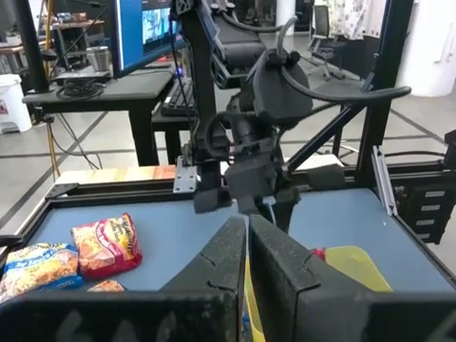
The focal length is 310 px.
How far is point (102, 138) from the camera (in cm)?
329.4
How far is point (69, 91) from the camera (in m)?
1.044
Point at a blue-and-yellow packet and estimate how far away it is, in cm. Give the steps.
Position in the image: (41, 266)
Endpoints: (3, 278), (78, 260)
Size in the image = sqrt((78 - 3)^2 + (278 - 260)^2) = 77 px
Actual size ≈ 11.4 cm
Depth = focal length * actual size / size in the image = 310 * 11.4 / 77 = 45.9 cm
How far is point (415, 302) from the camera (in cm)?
3.5
